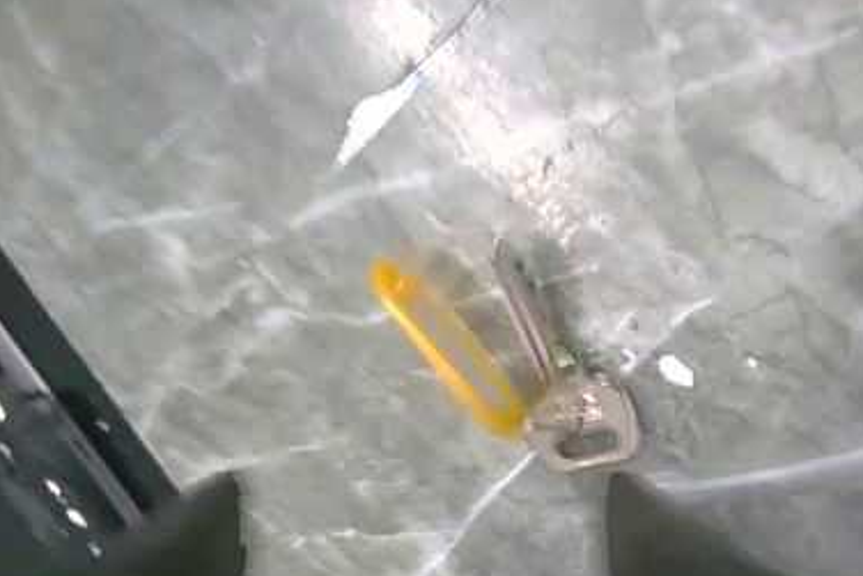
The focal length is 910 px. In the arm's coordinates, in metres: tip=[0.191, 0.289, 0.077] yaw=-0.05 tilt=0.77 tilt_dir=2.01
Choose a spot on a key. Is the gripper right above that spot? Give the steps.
Key: pixel (556, 375)
Going straight down, the gripper lands at: (544, 411)
Error right in the picture ≈ 0.003 m
Error up in the picture ≈ 0.008 m
Picture right, in the arm's axes = (cos(yaw), sin(yaw)) = (cos(-0.05), sin(-0.05)) = (0.999, -0.050)
Picture up, in the arm's axes = (-sin(yaw), cos(yaw)) = (0.050, 0.999)
Move = error right × picture right + error up × picture up = 0.003 × (0.999, -0.050) + 0.008 × (0.050, 0.999) = (0.003, 0.008) m
New position = tip + move = (0.191, 0.289) + (0.003, 0.008) = (0.194, 0.297) m
Length of the move = √(0.003² + 0.008²) = 0.009 m
Lined up (within 0.02 m)? 0.009 < 0.02, so yes
